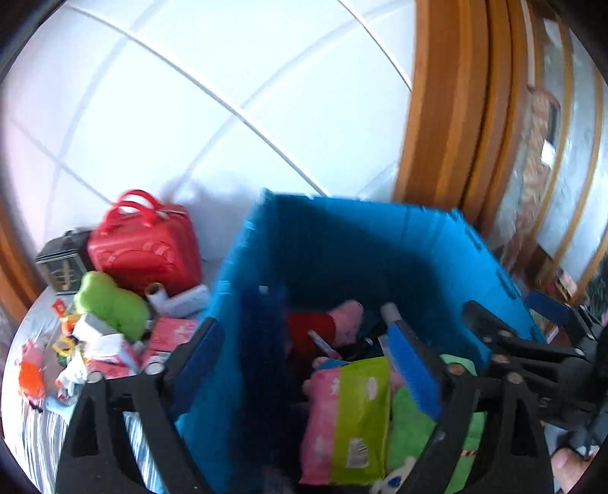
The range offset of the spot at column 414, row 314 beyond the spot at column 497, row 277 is 0.253 m.
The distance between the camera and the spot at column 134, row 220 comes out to 0.451 m.
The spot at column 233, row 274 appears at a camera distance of 0.236 m.
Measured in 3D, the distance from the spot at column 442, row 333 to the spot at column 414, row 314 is 0.129 m.
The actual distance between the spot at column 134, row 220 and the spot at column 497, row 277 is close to 0.741 m.
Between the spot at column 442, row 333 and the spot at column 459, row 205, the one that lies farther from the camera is the spot at column 459, row 205.
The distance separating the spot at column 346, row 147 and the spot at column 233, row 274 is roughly 0.516 m.
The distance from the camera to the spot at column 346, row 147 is 0.588 m.
